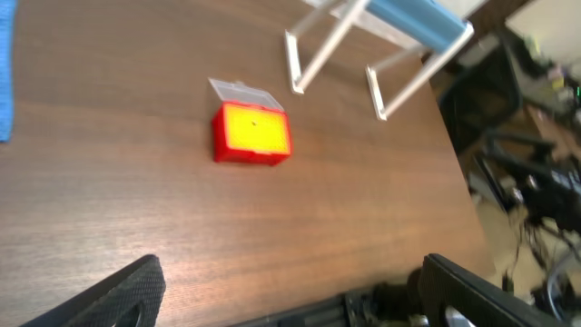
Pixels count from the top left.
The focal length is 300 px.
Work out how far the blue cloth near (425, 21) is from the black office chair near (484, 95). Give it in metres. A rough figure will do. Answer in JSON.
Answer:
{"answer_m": 1.02}
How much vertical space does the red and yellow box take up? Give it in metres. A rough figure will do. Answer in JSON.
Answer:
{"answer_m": 0.06}
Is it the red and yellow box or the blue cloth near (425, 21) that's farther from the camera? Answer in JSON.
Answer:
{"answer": "blue cloth"}
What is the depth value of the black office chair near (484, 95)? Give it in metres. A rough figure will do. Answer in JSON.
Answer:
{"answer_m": 1.36}
